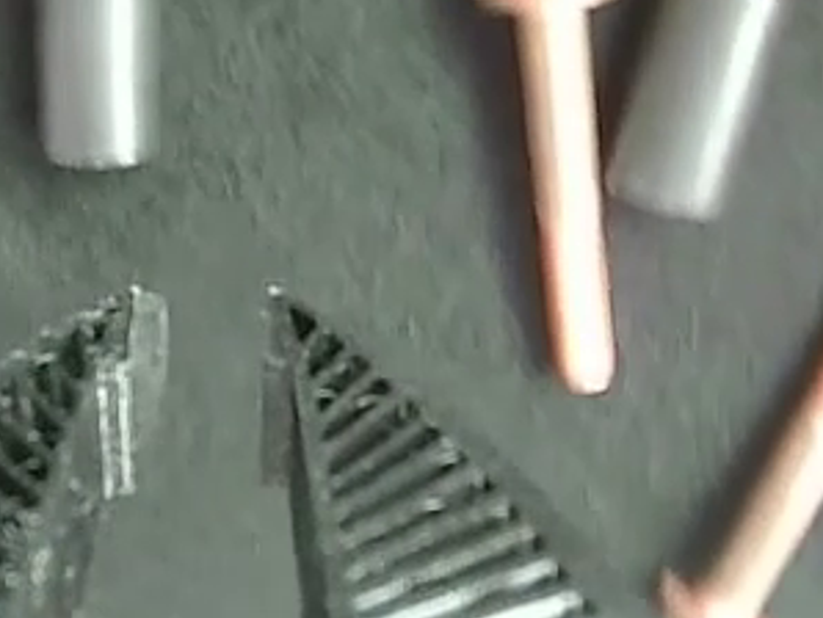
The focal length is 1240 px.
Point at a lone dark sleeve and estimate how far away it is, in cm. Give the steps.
Location: (98, 34)
Edge pixels: (37, 37), (158, 37)
Size in pixels = 158 - 37 = 121 px
True size: about 1.7 cm
Depth = focal length * true size / size in pixels = 1240 * 1.7 / 121 = 17.4 cm
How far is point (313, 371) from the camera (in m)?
0.122
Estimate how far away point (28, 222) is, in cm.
18.9
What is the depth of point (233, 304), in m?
0.194
